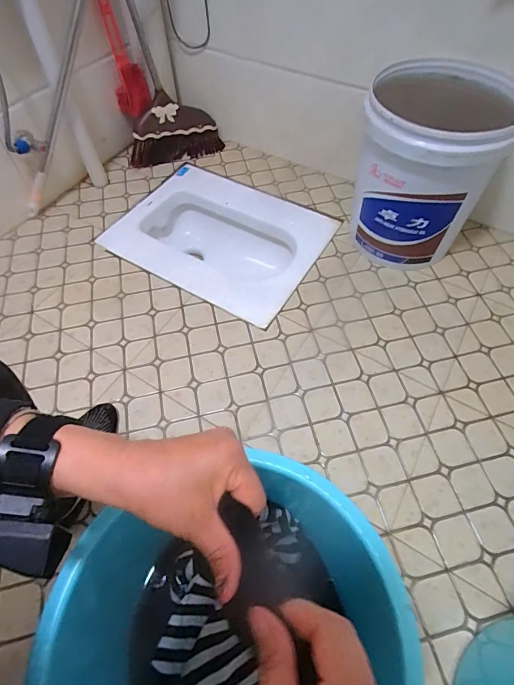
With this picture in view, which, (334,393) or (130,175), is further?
(130,175)

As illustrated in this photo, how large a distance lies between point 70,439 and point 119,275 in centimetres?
83.0

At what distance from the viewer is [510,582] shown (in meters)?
0.634

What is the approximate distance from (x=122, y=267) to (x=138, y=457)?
2.868 ft

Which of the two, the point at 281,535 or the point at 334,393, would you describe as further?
the point at 334,393

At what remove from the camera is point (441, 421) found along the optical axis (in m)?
0.777

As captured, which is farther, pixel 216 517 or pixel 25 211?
pixel 25 211

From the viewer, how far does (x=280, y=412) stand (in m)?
0.802

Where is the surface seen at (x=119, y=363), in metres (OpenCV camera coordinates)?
(-0.312, 0.047, 0.870)

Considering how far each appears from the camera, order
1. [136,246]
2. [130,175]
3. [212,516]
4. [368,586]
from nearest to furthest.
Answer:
[212,516]
[368,586]
[136,246]
[130,175]

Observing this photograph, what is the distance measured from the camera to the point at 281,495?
1.708 ft

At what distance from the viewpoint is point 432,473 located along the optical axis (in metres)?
0.720

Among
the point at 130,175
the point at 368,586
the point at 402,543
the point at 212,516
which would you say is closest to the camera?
the point at 212,516

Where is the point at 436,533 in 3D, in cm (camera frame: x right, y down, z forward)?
(30.6, 32.3, 67.2)

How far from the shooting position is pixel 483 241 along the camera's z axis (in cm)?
101.7

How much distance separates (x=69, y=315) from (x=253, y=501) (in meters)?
0.839

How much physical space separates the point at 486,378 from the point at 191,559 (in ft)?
2.240

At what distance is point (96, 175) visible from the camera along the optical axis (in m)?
1.225

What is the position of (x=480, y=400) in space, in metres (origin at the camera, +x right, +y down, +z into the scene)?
(0.460, 0.119, 0.799)

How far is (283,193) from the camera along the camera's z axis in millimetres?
1189

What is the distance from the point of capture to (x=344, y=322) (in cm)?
91.0

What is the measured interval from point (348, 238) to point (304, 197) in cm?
22.6

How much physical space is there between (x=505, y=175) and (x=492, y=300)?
31.6 centimetres
